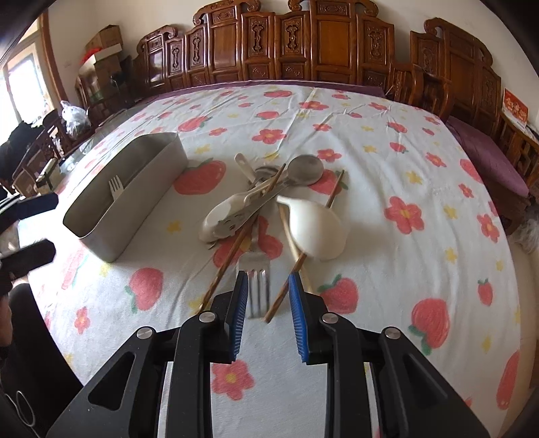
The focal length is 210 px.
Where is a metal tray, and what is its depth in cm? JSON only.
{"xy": [148, 164], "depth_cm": 21.9}
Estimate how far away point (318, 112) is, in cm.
37.8
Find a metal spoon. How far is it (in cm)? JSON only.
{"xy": [306, 169], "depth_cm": 24.3}
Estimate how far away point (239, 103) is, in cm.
45.3
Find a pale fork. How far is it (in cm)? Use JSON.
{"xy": [117, 187], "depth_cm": 26.4}
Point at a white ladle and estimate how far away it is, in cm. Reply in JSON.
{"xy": [317, 230], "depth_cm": 17.4}
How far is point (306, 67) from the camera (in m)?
0.921
